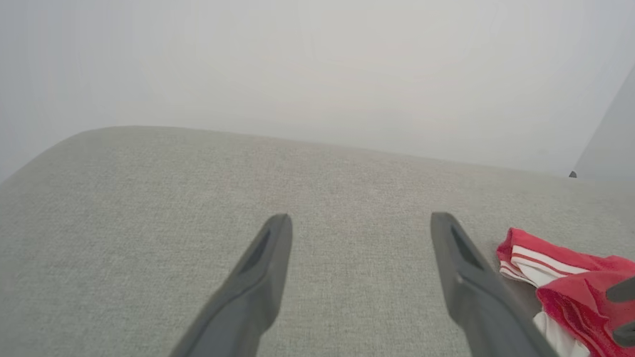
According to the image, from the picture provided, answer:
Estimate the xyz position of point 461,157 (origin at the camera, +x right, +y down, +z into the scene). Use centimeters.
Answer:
(33.2, -4.8, 77.6)

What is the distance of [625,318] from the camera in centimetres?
21.0

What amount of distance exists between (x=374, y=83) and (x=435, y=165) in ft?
0.937

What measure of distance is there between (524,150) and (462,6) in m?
0.367

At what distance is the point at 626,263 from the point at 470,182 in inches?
7.35

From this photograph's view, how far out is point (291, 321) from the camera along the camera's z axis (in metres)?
0.252

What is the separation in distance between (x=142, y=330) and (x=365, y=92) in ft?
1.906

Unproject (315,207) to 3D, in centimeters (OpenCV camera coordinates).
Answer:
(-0.1, 2.9, 35.9)

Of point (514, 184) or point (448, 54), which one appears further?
point (448, 54)

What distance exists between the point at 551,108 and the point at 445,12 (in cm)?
32.6

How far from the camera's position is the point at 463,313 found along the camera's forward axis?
2.99 inches

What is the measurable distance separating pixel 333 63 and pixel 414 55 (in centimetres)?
16.0

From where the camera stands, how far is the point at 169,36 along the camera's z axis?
2.220 ft

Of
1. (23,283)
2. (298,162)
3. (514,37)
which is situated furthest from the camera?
(514,37)

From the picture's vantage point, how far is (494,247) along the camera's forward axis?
32.2 cm

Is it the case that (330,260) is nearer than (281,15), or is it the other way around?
(330,260)

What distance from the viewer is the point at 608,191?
471 mm

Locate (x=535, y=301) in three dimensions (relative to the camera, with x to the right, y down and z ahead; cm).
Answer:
(18.0, 10.2, 27.1)

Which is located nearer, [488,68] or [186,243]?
[186,243]

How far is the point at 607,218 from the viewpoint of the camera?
39.8 centimetres

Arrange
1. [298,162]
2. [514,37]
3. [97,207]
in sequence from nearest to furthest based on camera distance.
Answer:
[97,207], [298,162], [514,37]

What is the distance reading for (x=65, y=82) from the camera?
2.448ft

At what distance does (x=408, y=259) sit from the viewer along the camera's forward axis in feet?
0.999
